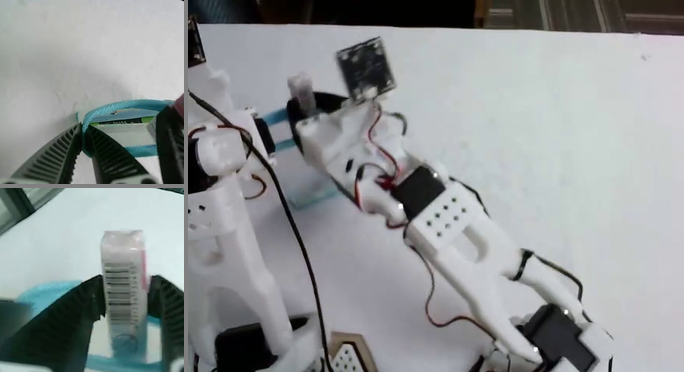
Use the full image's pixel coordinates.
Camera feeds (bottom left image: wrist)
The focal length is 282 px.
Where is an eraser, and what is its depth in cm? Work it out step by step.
Position in the image: (122, 275)
Edges: (105, 298), (147, 294)
Apparent span = √((147 − 105)² + (298 − 294)²) = 42 px
Physical span ≈ 1.9 cm
Depth = focal length × physical span ÷ apparent span = 282 × 1.9 ÷ 42 = 12.8 cm
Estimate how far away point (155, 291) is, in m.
0.127
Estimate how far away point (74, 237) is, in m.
0.478
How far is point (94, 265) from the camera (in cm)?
41.9
